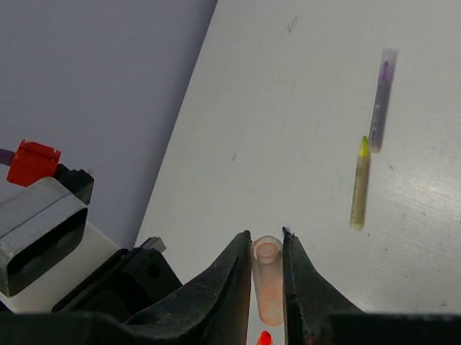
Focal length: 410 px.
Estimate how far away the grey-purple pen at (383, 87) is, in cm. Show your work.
Real size ≈ 12.2 cm
Endpoints: (373, 150), (390, 49)
Size in the image = sqrt((390 - 373)^2 + (150 - 49)^2) = 102 px
Depth = focal length * real size / size in the image = 410 * 12.2 / 102 = 49.0 cm
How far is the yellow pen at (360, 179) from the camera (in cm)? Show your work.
Real size ≈ 10.5 cm
Endpoints: (356, 229), (365, 136)
Size in the image = sqrt((365 - 356)^2 + (229 - 136)^2) = 93 px
Depth = focal length * real size / size in the image = 410 * 10.5 / 93 = 46.3 cm
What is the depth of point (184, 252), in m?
0.673
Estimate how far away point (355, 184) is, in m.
0.454
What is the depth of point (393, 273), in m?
0.406
